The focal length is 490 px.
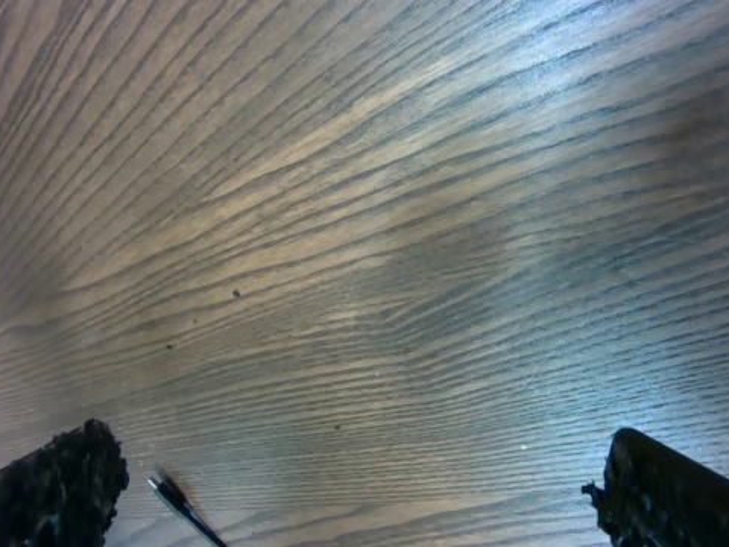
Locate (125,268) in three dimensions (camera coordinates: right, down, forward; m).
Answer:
(-0.124, -0.003, 0.255)

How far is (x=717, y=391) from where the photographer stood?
0.495 ft

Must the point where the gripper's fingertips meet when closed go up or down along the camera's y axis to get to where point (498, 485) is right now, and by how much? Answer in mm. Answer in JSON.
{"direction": "down", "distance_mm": 52}

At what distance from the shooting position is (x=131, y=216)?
0.781ft

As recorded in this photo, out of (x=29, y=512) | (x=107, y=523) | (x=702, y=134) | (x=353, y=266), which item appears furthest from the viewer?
(x=353, y=266)

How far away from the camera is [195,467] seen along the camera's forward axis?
0.293 metres

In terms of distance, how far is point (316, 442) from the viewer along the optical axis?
0.783 feet

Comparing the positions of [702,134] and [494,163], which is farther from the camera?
[494,163]

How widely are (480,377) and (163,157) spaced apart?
0.163 metres

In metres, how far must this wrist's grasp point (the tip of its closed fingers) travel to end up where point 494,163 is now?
0.101

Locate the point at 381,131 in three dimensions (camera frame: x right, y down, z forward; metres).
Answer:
(0.006, -0.048, 0.168)

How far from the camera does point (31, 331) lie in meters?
0.320

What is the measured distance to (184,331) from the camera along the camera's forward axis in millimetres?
252

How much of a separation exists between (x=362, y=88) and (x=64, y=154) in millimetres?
168

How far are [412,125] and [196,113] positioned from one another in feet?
0.305

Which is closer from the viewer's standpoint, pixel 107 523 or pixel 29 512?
pixel 29 512

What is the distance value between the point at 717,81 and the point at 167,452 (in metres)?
0.316

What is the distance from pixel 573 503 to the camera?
0.188m

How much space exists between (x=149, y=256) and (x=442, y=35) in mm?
173

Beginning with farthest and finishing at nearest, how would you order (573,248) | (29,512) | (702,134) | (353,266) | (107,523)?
(353,266) → (573,248) → (702,134) → (107,523) → (29,512)

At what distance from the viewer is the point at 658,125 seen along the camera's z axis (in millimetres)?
133

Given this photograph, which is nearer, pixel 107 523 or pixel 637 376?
pixel 107 523

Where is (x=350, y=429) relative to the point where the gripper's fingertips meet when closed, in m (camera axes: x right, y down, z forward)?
(-0.007, 0.037, 0.130)

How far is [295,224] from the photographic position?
19.8 centimetres

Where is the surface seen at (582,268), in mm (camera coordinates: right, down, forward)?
(69, -2, 155)

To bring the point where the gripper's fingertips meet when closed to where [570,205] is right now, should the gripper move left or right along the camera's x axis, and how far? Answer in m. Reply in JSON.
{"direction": "right", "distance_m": 0.062}

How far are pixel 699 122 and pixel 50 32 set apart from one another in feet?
0.836
